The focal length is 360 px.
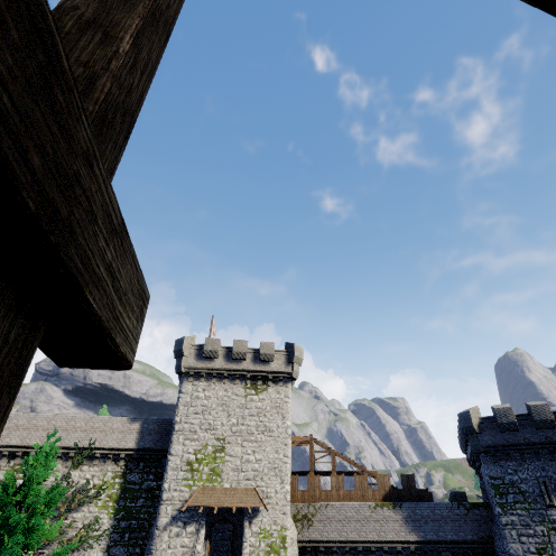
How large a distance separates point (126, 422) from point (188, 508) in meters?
9.64

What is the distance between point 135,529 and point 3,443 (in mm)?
12882

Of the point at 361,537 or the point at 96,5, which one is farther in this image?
the point at 361,537

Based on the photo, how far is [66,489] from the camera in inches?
517

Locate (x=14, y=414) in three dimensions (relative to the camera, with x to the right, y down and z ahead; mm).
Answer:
(-22258, 11681, 31042)

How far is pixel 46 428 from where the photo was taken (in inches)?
1206

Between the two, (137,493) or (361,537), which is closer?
(361,537)

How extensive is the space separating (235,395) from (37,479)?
1958 centimetres

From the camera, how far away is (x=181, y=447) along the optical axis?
28.5 metres

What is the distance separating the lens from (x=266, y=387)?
1262 inches

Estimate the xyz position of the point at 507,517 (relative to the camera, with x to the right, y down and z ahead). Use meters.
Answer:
(16.85, 17.63, 24.47)

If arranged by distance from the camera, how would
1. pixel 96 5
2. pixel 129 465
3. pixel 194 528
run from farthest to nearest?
pixel 129 465
pixel 194 528
pixel 96 5

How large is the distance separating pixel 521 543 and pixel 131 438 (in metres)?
31.0

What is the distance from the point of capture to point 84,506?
28147 mm

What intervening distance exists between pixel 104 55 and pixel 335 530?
3381 centimetres

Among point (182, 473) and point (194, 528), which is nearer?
point (194, 528)

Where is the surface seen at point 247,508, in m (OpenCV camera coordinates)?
(-2.30, 17.65, 26.55)

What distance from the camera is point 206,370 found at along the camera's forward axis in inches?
1262

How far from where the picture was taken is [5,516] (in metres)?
12.0

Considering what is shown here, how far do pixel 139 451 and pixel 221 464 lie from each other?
299 inches

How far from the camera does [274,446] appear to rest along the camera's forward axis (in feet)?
96.0

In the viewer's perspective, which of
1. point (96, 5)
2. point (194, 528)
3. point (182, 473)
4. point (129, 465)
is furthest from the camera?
point (129, 465)

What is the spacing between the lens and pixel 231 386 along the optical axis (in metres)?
31.8
